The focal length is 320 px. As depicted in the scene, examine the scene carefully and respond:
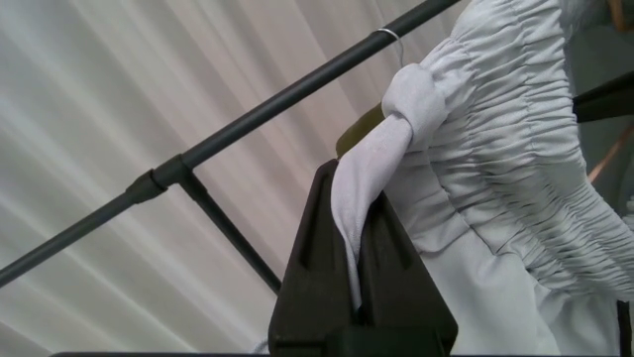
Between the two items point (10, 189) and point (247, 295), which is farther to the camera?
point (247, 295)

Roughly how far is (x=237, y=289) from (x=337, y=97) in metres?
0.864

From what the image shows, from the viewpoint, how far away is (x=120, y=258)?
114.2 centimetres

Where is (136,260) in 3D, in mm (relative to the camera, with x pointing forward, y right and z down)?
(1164, -660, 288)

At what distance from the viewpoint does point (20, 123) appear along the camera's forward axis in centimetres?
91.7

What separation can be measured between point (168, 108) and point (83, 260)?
0.625 m

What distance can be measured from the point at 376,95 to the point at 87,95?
899 millimetres

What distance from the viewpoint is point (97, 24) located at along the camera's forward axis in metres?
0.870

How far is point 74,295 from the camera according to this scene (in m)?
1.132

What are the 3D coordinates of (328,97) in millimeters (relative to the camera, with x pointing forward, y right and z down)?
(1071, 41, -281)

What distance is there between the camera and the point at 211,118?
1035 mm

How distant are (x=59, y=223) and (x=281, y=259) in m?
0.769

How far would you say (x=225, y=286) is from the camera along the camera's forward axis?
1304mm

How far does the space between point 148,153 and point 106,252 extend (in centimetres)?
40.4

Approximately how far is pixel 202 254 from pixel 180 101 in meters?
0.573

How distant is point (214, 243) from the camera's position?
121.2cm

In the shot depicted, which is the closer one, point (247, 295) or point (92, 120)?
point (92, 120)

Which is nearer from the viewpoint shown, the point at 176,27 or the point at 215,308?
the point at 176,27

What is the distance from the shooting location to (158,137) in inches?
40.25

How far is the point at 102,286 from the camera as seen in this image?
1.156 m

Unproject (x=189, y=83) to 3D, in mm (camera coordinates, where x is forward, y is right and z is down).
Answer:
(982, -390, -303)
